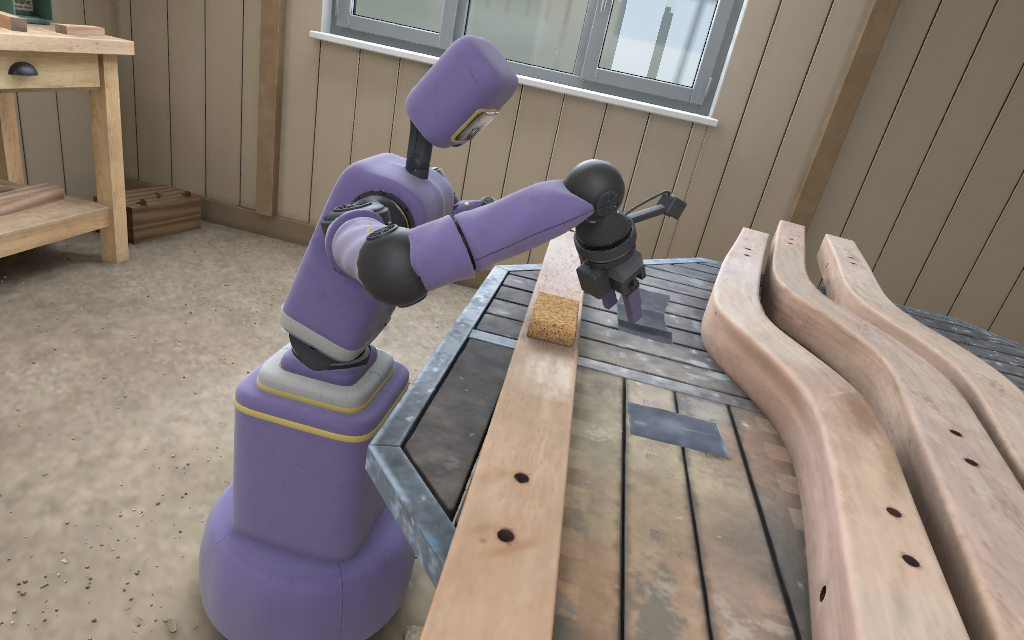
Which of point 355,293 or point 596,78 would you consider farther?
point 596,78

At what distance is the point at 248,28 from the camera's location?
9.384 feet

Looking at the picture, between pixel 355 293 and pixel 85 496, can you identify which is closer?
pixel 355 293

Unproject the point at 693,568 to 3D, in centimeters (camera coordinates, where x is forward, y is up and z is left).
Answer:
(52.7, -21.4, -15.6)

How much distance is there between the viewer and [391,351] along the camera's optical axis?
235.2 cm

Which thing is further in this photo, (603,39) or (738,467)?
(603,39)

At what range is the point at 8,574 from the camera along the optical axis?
121.7 centimetres

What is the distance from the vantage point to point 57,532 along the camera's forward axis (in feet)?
4.355

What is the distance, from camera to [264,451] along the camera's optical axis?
107.5 centimetres

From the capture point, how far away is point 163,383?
188.6 centimetres

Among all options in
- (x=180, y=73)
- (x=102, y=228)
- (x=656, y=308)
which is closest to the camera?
(x=656, y=308)

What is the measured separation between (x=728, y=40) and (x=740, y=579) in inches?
103.38

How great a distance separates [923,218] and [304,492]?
109.14 inches

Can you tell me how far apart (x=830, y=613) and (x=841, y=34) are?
8.732 feet

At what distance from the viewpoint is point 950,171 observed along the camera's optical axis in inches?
101.41

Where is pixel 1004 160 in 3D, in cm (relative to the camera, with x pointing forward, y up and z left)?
(252.7, 65.9, -203.4)

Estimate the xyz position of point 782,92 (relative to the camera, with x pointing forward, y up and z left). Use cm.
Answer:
(257.6, 95.8, -113.9)

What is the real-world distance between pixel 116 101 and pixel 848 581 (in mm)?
2799

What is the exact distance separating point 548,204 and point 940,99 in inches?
104.51

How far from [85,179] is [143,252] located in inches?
26.54

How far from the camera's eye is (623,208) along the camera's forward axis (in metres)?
2.868

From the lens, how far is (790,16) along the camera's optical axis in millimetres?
2471

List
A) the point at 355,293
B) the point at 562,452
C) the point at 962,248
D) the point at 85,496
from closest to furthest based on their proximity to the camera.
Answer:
1. the point at 562,452
2. the point at 355,293
3. the point at 85,496
4. the point at 962,248
